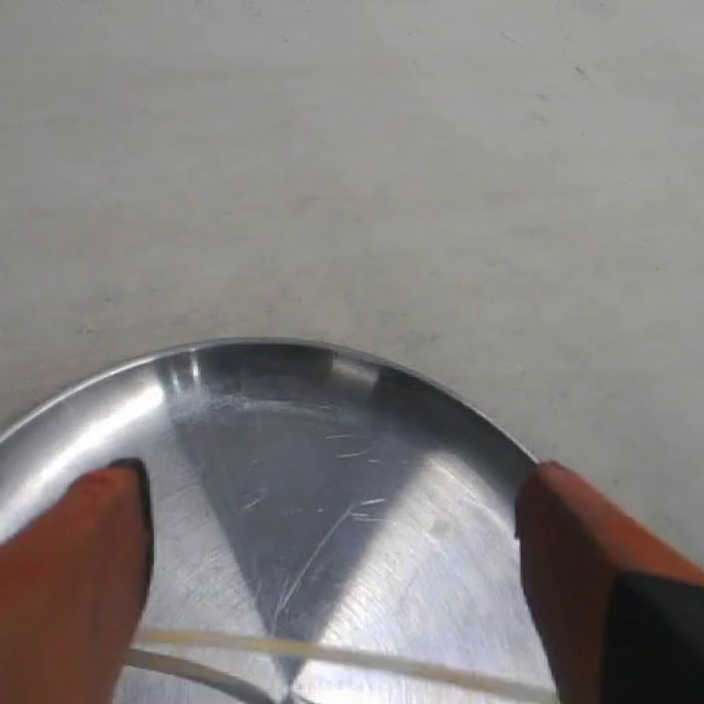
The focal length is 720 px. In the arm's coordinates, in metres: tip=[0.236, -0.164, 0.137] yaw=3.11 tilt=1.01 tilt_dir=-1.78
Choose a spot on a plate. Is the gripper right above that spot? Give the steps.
Plate: at (332, 492)
Where the gripper would land: (228, 666)
Gap right in the image ≈ 0.033 m
Gap up in the image ≈ 0.059 m
Image right, in the arm's axes = (cos(yaw), sin(yaw)) = (cos(3.11), sin(3.11)) = (-1.000, 0.032)
Image up, in the arm's axes = (-sin(yaw), cos(yaw)) = (-0.032, -1.000)
Move = gap right × image right + gap up × image up = 0.033 × (-1.000, 0.032) + 0.059 × (-0.032, -1.000) = (-0.035, -0.058) m
Target = tip + move = (0.236, -0.164) + (-0.035, -0.058) = (0.201, -0.222) m
Length of the move = √((-0.035)² + (-0.058)²) = 0.068 m
Lined up (within 0.02 m)? 0.068 ≥ 0.02, so no
